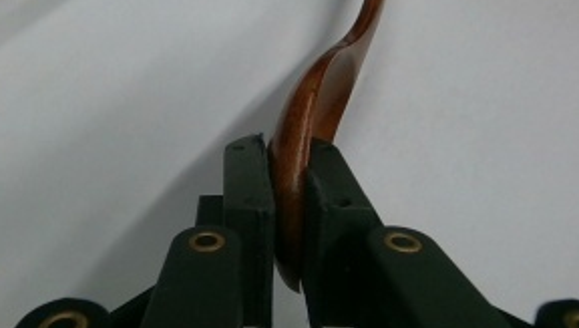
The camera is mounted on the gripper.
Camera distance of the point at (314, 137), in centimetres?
11.4cm, roughly.

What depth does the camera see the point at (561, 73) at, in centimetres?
That's 18.4cm.

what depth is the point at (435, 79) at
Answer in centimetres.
About 16.9cm.

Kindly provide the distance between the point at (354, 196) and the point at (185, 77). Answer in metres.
I'd say 0.087m.

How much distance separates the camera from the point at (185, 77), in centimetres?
14.6cm, roughly.

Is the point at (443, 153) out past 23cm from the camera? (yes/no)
No.

